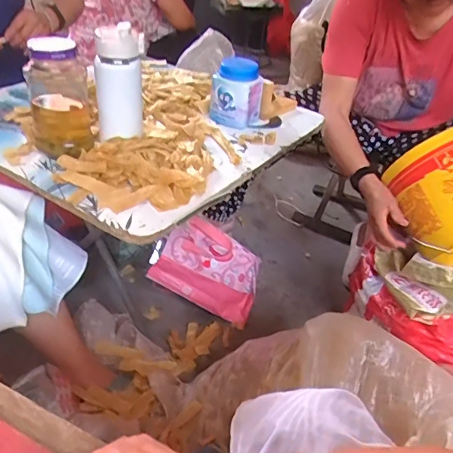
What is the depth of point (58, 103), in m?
0.688
